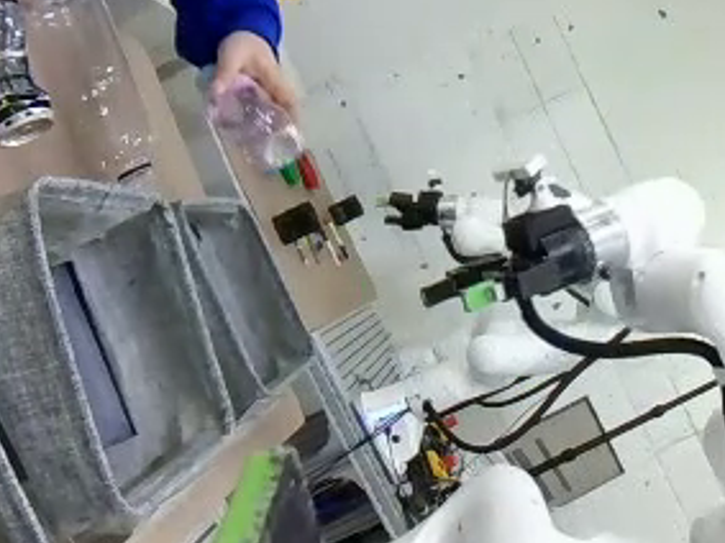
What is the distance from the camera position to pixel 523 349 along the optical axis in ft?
7.165

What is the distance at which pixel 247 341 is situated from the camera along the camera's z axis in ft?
3.848

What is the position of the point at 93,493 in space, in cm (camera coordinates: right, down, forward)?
(-16.6, 13.4, 54.1)

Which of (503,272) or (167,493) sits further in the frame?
(503,272)

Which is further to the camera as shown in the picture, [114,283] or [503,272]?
[503,272]

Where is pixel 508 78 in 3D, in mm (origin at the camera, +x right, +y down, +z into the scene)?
(575, -772, 3623)

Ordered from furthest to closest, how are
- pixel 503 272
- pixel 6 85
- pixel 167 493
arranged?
pixel 503 272 > pixel 6 85 > pixel 167 493

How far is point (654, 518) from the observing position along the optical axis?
136.11 inches

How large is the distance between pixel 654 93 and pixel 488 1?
0.772m

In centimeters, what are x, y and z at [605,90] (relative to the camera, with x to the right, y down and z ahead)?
(95.9, -71.7, 355.2)

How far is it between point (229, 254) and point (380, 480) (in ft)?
3.533

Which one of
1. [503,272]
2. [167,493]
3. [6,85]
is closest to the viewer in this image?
[167,493]

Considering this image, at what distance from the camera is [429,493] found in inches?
92.01

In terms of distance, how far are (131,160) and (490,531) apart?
57.2 centimetres

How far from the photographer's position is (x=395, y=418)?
2207 mm

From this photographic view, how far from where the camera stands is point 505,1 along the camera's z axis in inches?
142.05

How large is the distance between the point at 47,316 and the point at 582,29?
335.4cm

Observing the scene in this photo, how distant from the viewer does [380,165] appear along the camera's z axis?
3.741 meters

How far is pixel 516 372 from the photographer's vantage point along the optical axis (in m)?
2.198

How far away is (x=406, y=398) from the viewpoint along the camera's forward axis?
87.98 inches

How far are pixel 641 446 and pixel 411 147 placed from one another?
150.0 cm

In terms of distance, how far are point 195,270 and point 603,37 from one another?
3001 millimetres
